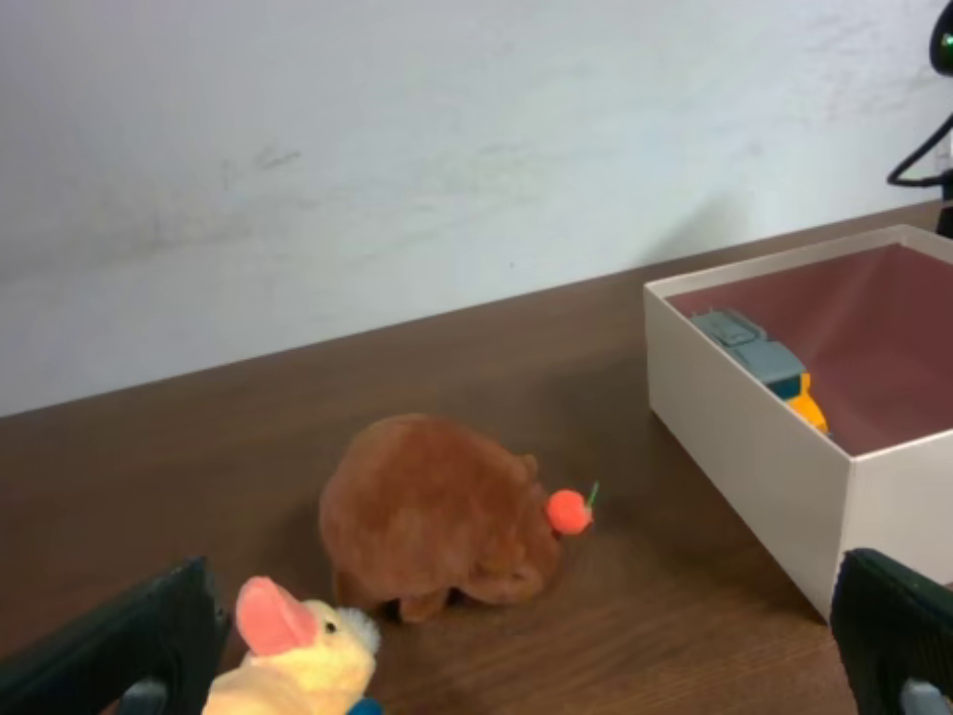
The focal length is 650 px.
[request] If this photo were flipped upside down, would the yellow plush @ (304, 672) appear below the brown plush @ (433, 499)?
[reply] no
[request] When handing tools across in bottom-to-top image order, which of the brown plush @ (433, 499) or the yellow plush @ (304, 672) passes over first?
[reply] the yellow plush
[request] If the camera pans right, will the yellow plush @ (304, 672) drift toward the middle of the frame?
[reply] no
